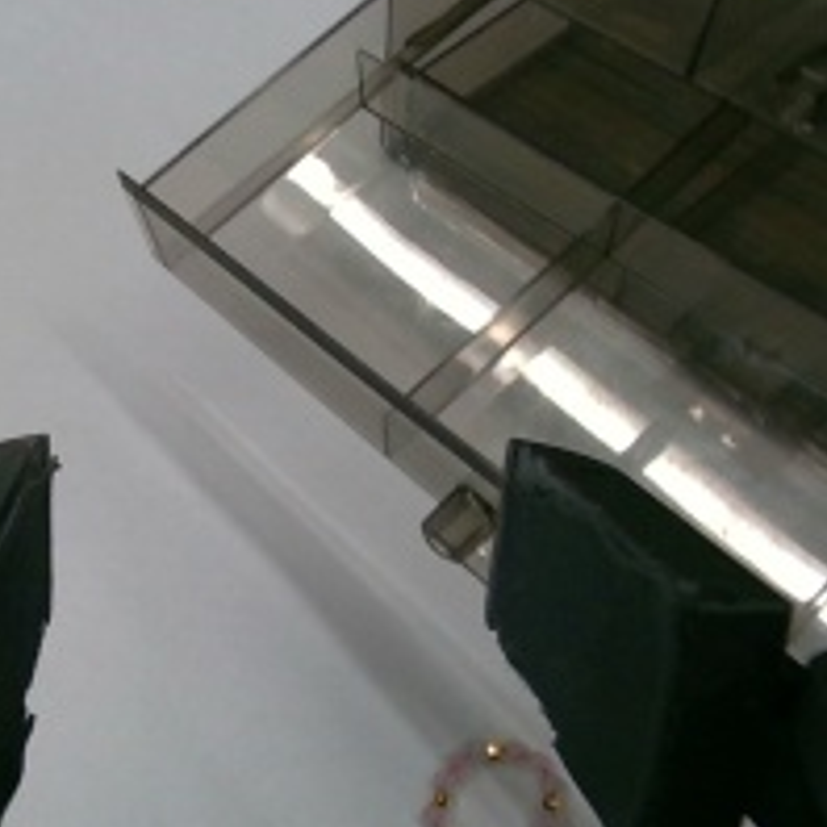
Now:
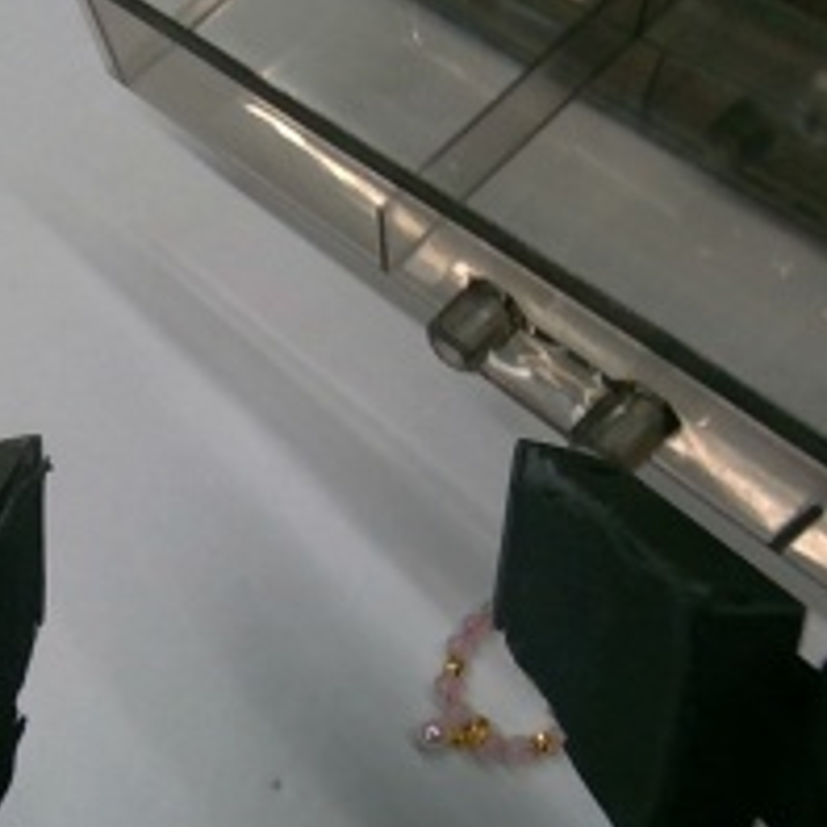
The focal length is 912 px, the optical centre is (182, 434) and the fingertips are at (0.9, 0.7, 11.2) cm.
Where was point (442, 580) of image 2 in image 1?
[431, 720]
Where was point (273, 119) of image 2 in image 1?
[288, 324]
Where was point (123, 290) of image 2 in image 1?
[160, 439]
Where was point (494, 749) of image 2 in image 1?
out of view
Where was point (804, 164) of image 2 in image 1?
[745, 371]
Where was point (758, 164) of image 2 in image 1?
[707, 365]
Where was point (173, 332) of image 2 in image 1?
[203, 480]
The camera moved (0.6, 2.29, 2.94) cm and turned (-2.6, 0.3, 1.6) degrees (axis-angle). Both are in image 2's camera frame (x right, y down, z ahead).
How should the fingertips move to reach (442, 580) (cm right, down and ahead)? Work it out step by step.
In image 1: (431, 720)
Lens distortion: small
Without the rotation = (431, 720) rotated by (2.6, -0.3, -1.6) degrees = (430, 668)
Shift in y = 668 - 580 = 88 px
Pixels from centre = 668 - 434 = 234 px
Depth = (focal length * move down - pixels from centre * move ahead) / shift = (912 * 2.29 - 234 * 2.94) / 88 = (2088.48 - 687.96) / 88 = 1400.52 / 88 = 15.9 cm
Right of the camera = (x - centre x) * depth / focal length = (442 - 182) * 15.9 / 912 = 4.5 cm
Down from the camera = (y - centre y) * depth / focal length = (580 - 434) * 15.9 / 912 = 2.5 cm
From the fingertips = (right, down, depth) - fingertips = (4.5, 2.5, 15.9) - (0.9, 0.7, 11.2) = (3.6, 1.8, 4.7) cm
Is that point where the fingertips would close? no
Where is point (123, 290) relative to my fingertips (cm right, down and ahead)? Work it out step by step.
In image 1: (160, 439)
Lens distortion: small
Without the rotation = (160, 439) rotated by (2.6, -0.3, -1.6) degrees = (155, 398)
Shift in y = 398 - 290 = 108 px
Pixels from centre = 398 - 434 = -36 px
Depth = (focal length * move down - pixels from centre * move ahead) / shift = (912 * 2.29 - (-36) * 2.94) / 108 = (2088.48 - (-105.84)) / 108 = 2194.32 / 108 = 20.3 cm
Right of the camera = (x - centre x) * depth / focal length = (123 - 182) * 20.3 / 912 = -1.3 cm
Down from the camera = (y - centre y) * depth / focal length = (290 - 434) * 20.3 / 912 = -3.2 cm
From the fingertips = (right, down, depth) - fingertips = (-1.3, -3.2, 20.3) - (0.9, 0.7, 11.2) = (-2.2, -3.9, 9.1) cm
Is that point where the fingertips would close? no
